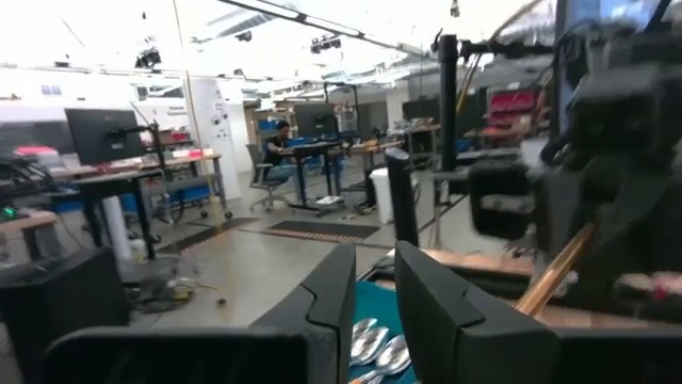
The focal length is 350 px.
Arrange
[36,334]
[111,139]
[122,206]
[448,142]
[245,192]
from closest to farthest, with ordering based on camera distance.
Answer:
[448,142] < [36,334] < [111,139] < [122,206] < [245,192]

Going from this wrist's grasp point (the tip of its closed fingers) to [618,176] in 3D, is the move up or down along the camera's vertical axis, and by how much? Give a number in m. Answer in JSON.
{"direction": "up", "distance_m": 0.030}

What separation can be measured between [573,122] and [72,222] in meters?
3.60

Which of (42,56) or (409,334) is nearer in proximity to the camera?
(409,334)

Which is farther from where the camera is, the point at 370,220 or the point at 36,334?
the point at 370,220

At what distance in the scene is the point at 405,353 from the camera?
17.17 inches

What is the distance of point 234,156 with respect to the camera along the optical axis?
5750 millimetres

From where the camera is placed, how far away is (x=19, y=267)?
203.0cm

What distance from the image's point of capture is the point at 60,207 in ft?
8.95

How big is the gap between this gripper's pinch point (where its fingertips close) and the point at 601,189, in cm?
18.3

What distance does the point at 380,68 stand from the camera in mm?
5546

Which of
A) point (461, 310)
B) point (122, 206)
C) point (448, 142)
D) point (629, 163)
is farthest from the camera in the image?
point (122, 206)

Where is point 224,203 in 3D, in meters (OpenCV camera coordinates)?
(-1.826, 0.123, 5.253)

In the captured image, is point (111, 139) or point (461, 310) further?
point (111, 139)

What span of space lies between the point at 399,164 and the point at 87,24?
4622mm

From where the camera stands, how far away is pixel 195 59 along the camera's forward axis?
528.9 centimetres

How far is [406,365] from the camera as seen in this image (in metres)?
0.42

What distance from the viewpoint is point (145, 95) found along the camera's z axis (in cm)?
509.0

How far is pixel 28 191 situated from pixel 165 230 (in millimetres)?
1329

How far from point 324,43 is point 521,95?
311.8 cm

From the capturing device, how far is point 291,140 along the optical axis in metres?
4.83

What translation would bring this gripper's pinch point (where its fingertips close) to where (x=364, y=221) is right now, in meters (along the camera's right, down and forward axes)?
(0.238, 0.293, 4.017)

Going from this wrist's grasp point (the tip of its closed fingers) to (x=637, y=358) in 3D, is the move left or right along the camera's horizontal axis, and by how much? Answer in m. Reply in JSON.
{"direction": "right", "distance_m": 0.020}

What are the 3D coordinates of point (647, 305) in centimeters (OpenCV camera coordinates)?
(42.6, 15.5, 47.9)

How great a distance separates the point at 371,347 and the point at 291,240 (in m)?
3.40

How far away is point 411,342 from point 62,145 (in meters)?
5.19

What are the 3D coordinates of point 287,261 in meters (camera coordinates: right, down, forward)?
(-0.531, 0.622, 3.220)
